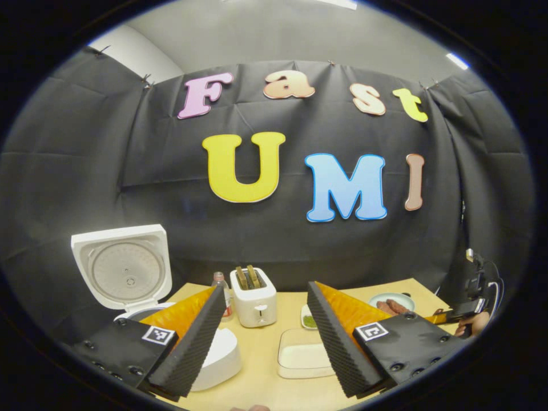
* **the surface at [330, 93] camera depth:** 71.2 cm
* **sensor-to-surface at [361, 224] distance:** 74.9 cm
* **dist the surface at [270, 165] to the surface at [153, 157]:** 60.5 cm
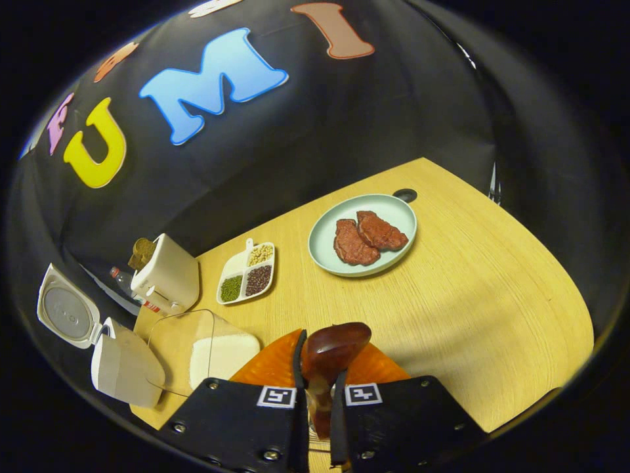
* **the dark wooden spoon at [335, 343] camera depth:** 7.9 cm
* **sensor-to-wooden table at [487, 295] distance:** 18.6 cm
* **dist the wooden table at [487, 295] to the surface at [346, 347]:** 22.9 cm
